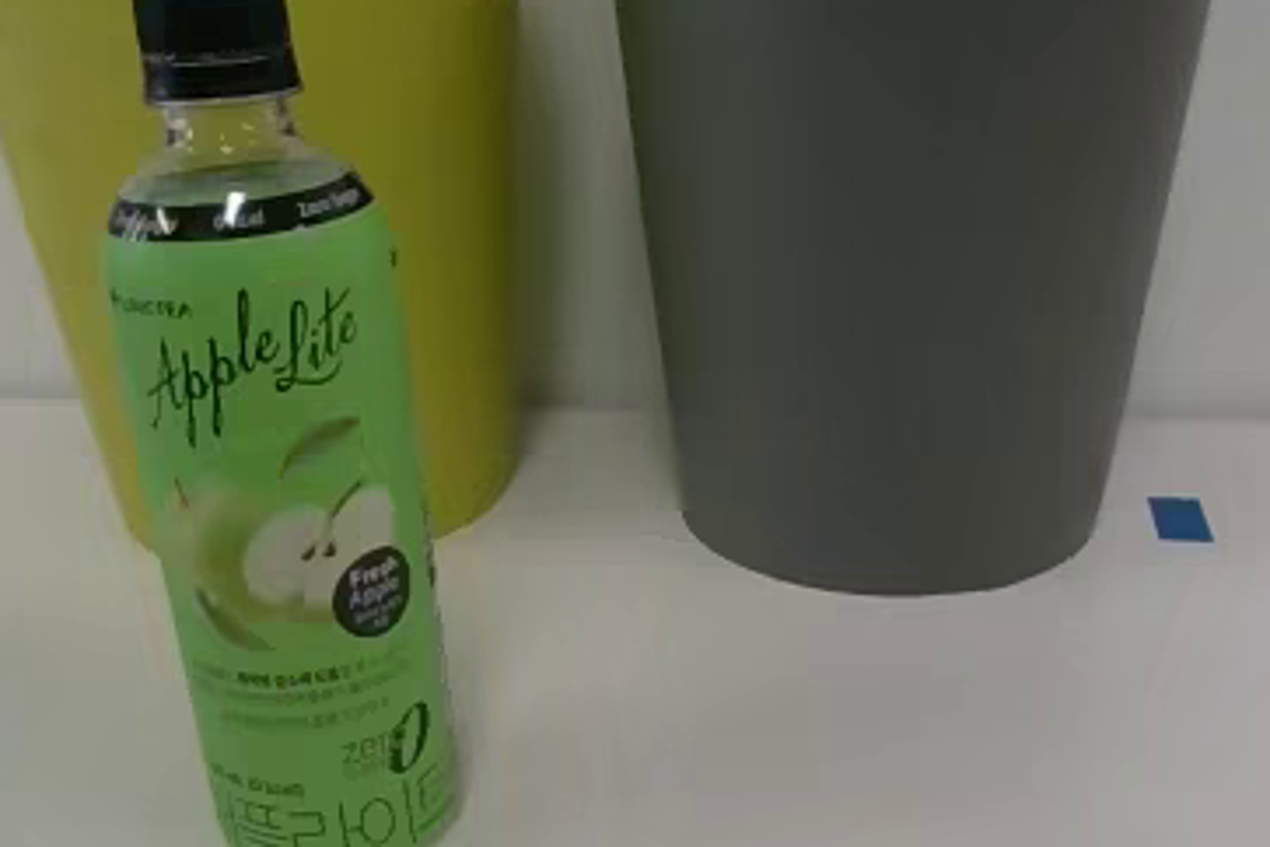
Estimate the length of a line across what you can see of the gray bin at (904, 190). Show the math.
True size ≈ 16.3 cm
Edges: (645, 227), (1162, 205)
Size in the image = sqrt((1162 - 645)^2 + (227 - 205)^2) = 517 px
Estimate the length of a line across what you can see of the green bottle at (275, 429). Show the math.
True size ≈ 5.9 cm
Edges: (137, 447), (411, 413)
Size in the image = sqrt((411 - 137)^2 + (447 - 413)^2) = 276 px
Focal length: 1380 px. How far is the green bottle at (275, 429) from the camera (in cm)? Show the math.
Depth = focal length * true size / size in the image = 1380 * 5.9 / 276 = 29.5 cm
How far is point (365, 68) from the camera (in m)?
0.418
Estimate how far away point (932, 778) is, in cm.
37.1
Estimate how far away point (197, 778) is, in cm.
38.5
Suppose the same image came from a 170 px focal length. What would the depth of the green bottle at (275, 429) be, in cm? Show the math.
Depth = focal length * true size / size in the image = 170 * 5.9 / 276 = 3.6 cm
